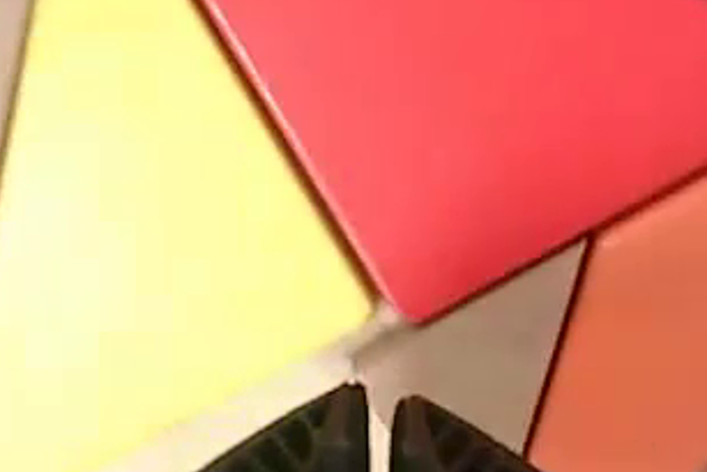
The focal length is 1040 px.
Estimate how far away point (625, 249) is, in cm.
13.4
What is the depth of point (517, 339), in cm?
13.7
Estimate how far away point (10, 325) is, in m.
0.140
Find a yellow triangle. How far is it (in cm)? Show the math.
Pixel: (166, 268)
Edges: (1, 183), (343, 249)
Apparent size = sqrt((343 - 1)^2 + (249 - 183)^2) = 348 px
True size: about 4.5 cm
Distance from the camera = focal length * true size / apparent size = 1040 * 4.5 / 348 = 13.4 cm
